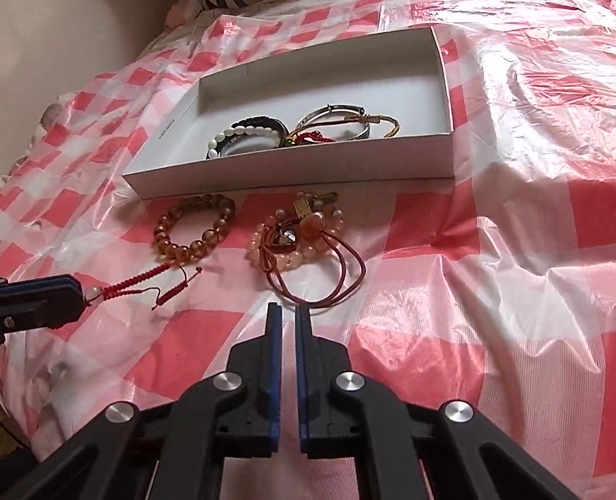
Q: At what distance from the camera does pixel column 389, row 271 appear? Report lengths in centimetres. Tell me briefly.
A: About 17.0 cm from the camera.
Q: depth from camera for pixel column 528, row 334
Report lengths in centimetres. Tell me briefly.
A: 11.0 cm or so.
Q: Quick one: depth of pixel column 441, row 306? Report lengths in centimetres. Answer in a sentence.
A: Its depth is about 14.0 cm.
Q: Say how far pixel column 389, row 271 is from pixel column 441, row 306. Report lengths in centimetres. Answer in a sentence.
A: The distance is about 3.7 cm.
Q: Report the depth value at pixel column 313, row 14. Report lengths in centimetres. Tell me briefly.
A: Approximately 58.2 cm.
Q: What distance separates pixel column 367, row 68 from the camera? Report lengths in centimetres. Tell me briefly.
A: 32.2 cm or so.
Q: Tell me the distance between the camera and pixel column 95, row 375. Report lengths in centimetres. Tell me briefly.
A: 14.9 cm from the camera.
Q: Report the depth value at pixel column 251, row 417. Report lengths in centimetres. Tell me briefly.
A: Somewhere near 7.1 cm.
